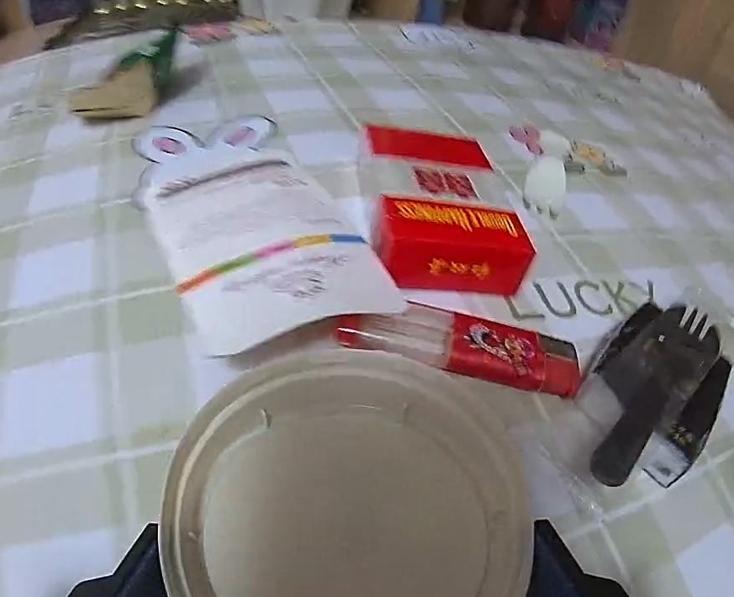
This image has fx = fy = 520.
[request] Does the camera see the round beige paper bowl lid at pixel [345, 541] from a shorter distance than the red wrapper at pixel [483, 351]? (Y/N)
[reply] Y
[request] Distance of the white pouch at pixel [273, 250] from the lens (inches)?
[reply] Maybe 6.7 inches.
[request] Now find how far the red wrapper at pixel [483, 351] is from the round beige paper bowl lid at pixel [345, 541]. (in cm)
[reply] It comes to 8.1 centimetres.
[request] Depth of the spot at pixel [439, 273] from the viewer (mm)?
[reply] The spot at pixel [439, 273] sits about 188 millimetres away.
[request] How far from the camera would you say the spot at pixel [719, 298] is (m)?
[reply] It's roughly 0.238 metres from the lens.
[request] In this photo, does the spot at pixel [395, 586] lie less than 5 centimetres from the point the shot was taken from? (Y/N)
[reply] N
